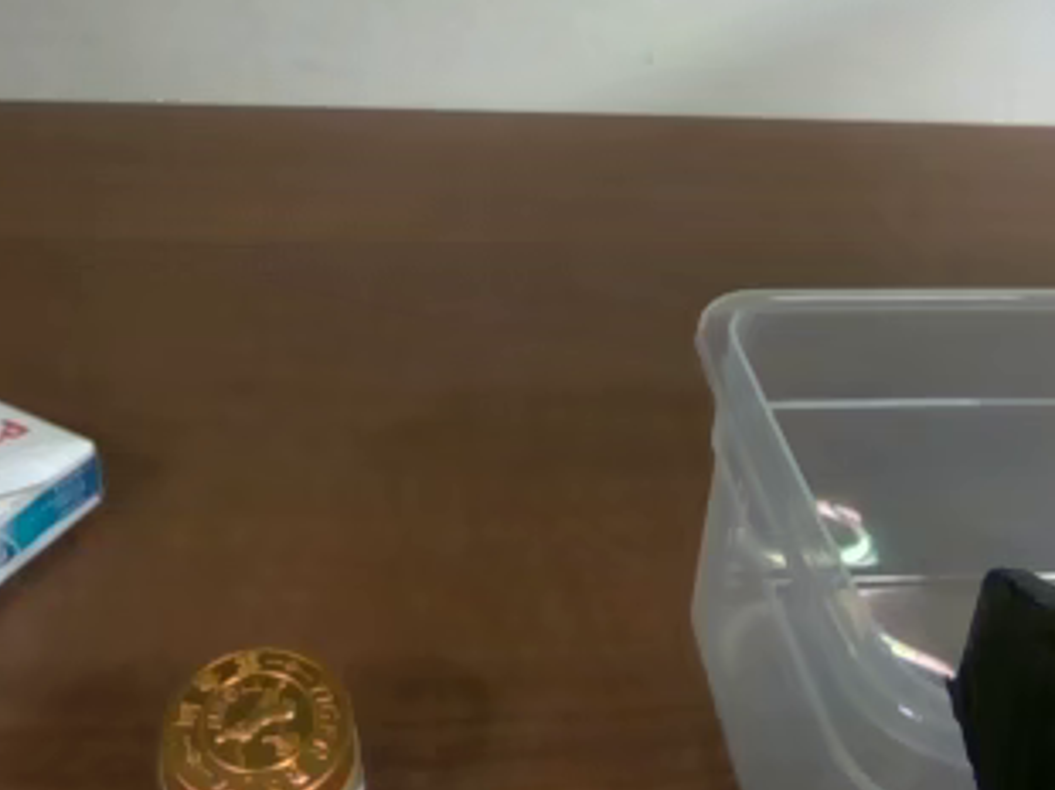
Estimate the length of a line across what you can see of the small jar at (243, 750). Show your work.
Actual span ~ 4.0 cm
Opposite edges: (161, 750), (359, 750)
Span in pixels = 359 - 161 = 198 px
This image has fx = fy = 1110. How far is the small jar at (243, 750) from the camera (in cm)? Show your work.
Distance = focal length * actual span / span in pixels = 1110 * 4.0 / 198 = 22.4 cm
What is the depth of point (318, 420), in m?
0.393
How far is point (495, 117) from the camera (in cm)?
64.4
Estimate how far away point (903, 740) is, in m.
0.189
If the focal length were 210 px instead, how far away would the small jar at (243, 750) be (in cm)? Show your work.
Distance = focal length * actual span / span in pixels = 210 * 4.0 / 198 = 4.2 cm
